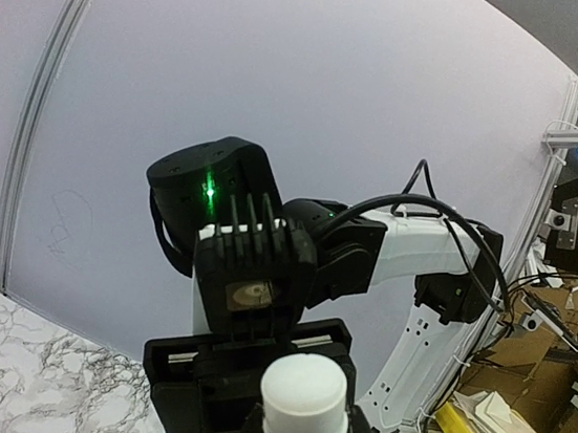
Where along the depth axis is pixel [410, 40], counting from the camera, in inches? roughly 22.7in
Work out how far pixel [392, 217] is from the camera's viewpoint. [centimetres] roughly 30.2cm
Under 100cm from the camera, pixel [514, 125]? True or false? true
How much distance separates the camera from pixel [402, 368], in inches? roughly 16.6in
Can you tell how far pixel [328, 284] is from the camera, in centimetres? roughly 23.6cm
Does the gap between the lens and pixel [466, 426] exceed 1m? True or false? false
